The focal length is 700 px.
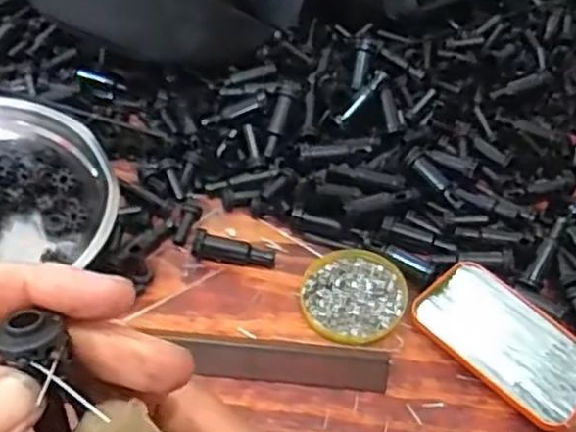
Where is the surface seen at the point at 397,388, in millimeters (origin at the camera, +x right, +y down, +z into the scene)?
(82, 128, 505)

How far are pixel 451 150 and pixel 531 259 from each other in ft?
0.490

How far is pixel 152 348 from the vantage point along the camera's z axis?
20.4cm

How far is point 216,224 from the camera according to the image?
616 millimetres

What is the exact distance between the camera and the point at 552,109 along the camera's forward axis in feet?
2.288

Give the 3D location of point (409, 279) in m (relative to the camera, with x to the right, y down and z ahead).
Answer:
(0.100, 0.053, 0.563)

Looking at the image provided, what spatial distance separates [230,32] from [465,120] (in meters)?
0.240

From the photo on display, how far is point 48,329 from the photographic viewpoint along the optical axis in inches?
7.68

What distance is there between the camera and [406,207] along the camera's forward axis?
1.976 ft

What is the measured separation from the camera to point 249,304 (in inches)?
22.18

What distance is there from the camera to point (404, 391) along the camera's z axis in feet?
1.652

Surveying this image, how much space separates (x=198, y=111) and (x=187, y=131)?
0.92 inches

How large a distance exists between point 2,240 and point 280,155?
246 mm

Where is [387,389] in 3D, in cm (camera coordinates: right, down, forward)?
(7.4, 12.9, 50.4)

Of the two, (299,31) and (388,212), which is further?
(299,31)

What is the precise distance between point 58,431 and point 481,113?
565mm

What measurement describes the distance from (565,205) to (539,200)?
0.024m

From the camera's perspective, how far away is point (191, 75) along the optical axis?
0.703m

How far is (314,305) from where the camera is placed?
0.554m
